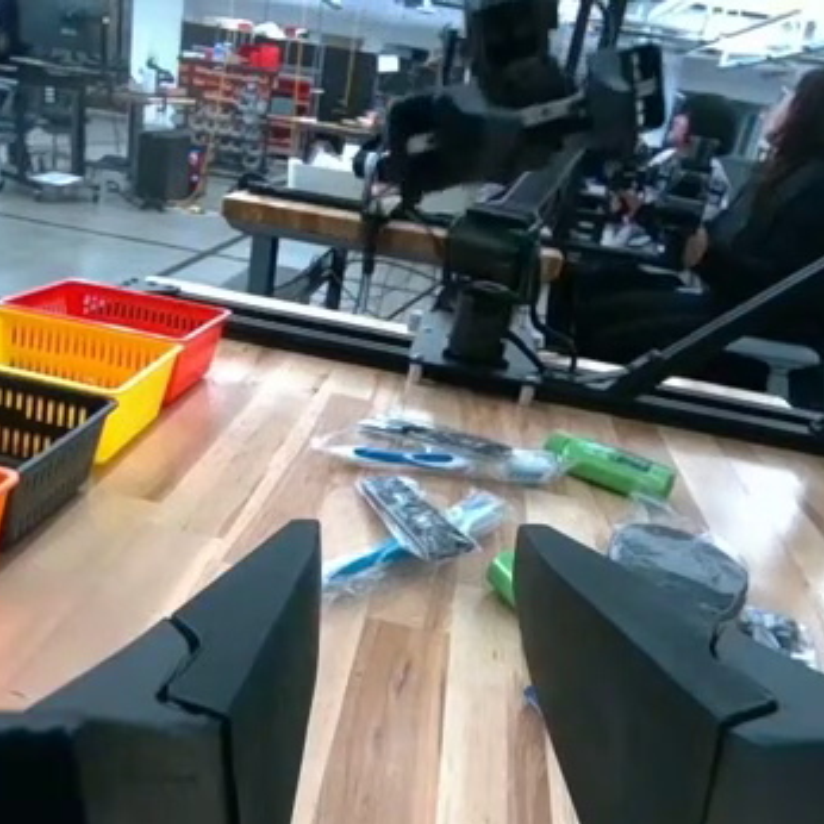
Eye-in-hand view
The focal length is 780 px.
(1) What forward distance along the gripper's pointing direction separates the fingertips from the black bin @ (22, 425)? Tell me briefly.
Solution: Close to 34.7 centimetres.
(2) Sideways move to line up with the black bin @ (22, 425), please. Tell me briefly.
Solution: Estimate: 21.3 centimetres to the left.
